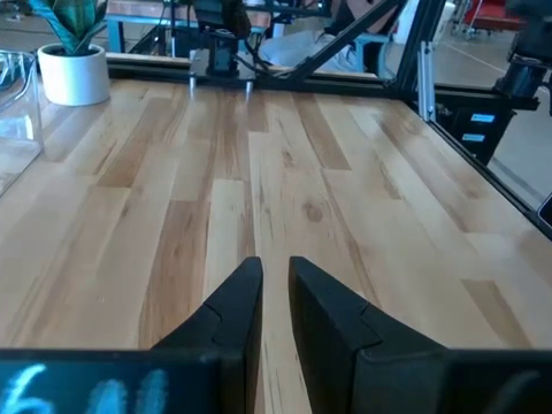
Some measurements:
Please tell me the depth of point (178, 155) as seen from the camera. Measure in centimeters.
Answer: 47.0 centimeters
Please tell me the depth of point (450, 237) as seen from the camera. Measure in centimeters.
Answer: 39.9 centimeters
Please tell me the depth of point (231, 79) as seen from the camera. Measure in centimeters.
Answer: 71.0 centimeters
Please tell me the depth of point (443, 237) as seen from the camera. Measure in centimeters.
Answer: 39.7 centimeters
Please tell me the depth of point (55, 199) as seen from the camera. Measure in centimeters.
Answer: 36.3 centimeters
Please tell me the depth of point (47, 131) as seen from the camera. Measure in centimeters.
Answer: 48.3 centimeters
